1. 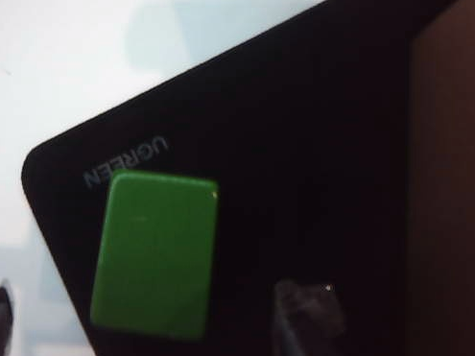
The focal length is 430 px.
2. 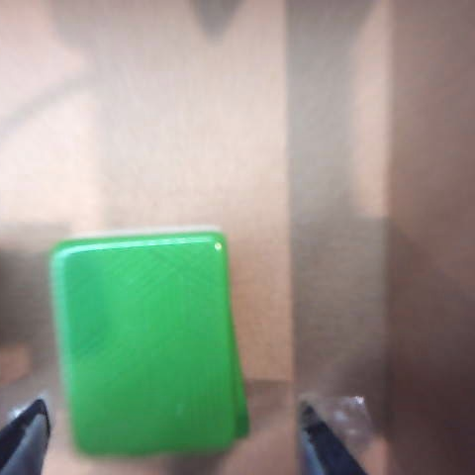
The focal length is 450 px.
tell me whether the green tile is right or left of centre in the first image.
Left.
